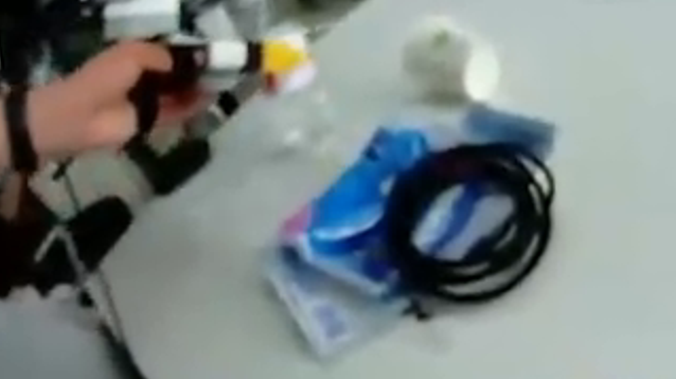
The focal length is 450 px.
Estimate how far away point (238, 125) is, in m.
0.578
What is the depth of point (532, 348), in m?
0.211
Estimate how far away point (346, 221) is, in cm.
28.4
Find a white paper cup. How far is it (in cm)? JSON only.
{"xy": [452, 64], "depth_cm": 35.7}
